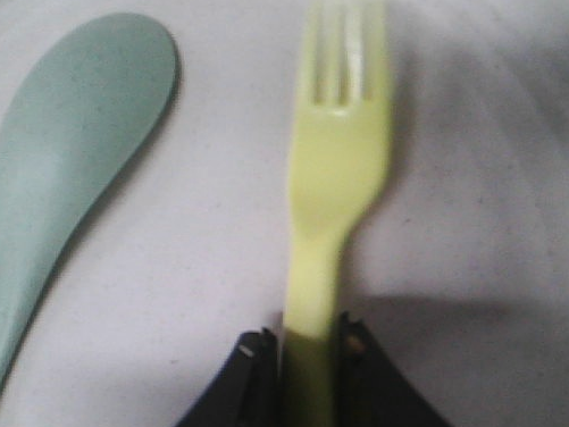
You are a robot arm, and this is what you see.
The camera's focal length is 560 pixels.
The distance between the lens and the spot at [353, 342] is 104 mm.
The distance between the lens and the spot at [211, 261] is 138 mm.
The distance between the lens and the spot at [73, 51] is 141 mm.
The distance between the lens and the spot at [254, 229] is 138 mm.
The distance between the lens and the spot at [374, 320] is 125 mm.
